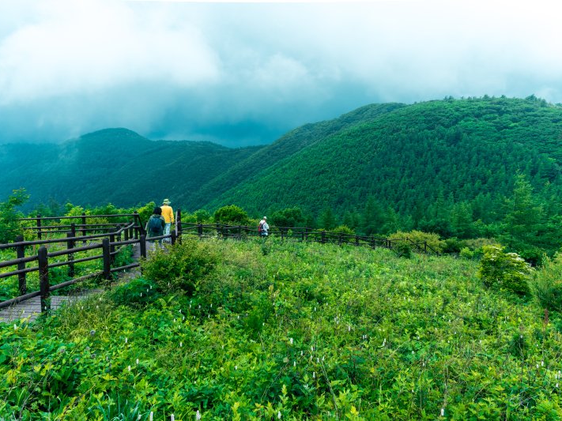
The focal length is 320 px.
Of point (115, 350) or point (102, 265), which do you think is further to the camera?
point (102, 265)

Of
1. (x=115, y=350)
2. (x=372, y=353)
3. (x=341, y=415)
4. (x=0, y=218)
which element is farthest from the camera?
(x=0, y=218)

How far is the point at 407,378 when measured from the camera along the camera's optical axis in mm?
4348

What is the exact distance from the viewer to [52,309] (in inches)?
214

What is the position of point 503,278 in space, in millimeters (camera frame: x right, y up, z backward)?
(8784, -2711, -13008)

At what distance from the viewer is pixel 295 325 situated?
20.3 ft

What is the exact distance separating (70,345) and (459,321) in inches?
289

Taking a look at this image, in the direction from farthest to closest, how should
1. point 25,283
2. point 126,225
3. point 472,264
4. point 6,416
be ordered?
point 472,264, point 126,225, point 25,283, point 6,416

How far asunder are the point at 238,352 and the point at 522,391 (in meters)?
3.68

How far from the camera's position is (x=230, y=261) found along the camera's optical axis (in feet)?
32.4

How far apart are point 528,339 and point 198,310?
639 centimetres

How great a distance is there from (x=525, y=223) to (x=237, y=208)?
150 ft

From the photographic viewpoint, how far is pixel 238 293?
24.9 feet

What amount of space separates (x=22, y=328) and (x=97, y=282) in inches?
119

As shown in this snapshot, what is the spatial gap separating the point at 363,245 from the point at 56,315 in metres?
23.2

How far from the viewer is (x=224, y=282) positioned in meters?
7.69

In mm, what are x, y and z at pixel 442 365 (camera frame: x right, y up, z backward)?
(2273, -2195, -4614)

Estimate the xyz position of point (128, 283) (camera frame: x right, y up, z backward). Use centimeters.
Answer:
(-325, -158, -678)

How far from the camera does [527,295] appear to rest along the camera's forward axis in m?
12.4

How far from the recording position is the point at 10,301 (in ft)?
16.7

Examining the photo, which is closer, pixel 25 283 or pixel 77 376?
pixel 77 376

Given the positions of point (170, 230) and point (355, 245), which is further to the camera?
point (355, 245)

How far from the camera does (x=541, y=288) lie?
377 inches
